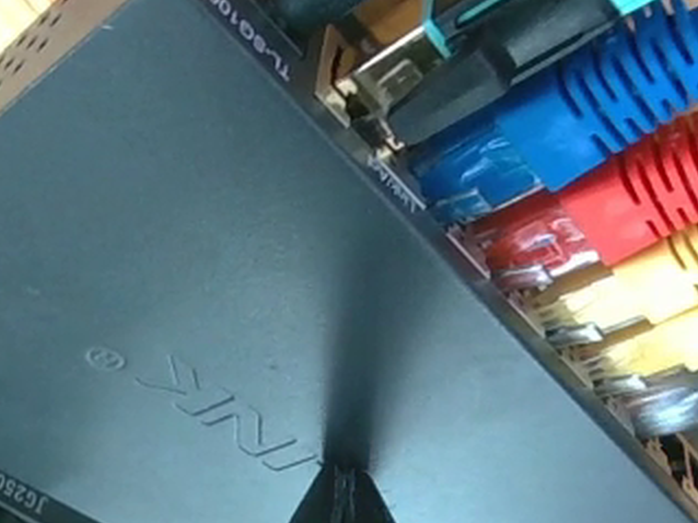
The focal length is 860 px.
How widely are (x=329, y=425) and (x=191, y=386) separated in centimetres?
2.2

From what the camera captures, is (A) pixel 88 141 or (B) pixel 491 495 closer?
(A) pixel 88 141

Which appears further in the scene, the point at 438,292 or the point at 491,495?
the point at 491,495

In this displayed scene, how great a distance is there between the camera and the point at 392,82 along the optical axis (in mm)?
96

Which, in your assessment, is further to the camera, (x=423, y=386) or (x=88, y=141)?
(x=423, y=386)

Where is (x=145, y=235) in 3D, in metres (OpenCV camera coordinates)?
(-0.025, -0.003, 0.106)

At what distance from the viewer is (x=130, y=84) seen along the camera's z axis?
0.090m

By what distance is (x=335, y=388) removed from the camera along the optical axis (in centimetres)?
12.6

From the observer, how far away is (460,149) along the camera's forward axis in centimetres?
10.1

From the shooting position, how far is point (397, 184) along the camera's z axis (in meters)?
0.101

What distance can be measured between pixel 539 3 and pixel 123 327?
6.9 centimetres

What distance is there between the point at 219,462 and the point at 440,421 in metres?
0.039

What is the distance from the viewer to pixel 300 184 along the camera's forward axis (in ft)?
0.323

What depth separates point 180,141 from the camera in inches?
3.76

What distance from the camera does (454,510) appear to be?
0.148 metres

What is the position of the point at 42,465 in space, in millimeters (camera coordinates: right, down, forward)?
(-55, 36, 149)

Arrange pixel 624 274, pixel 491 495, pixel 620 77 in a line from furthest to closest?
pixel 491 495
pixel 624 274
pixel 620 77

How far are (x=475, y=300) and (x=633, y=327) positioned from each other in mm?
30

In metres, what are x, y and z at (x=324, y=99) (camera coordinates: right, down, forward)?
(-0.003, -0.017, 0.094)

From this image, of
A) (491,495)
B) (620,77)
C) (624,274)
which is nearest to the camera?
(620,77)

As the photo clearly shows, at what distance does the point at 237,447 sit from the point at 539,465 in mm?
49

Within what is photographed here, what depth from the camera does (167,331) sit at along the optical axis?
11.9cm

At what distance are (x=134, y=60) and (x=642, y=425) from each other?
95 millimetres
